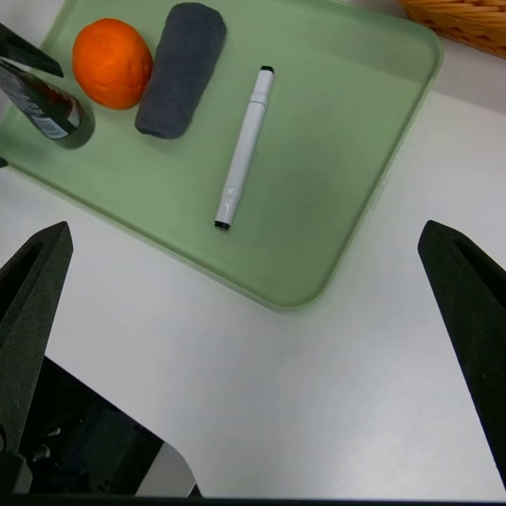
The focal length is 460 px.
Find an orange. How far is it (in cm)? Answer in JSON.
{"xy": [112, 55], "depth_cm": 39.0}
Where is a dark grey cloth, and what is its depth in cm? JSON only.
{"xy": [192, 37], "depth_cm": 39.5}
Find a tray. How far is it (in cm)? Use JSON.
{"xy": [352, 57], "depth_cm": 39.9}
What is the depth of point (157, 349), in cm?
40.4
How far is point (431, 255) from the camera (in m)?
0.110
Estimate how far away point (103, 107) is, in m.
0.464
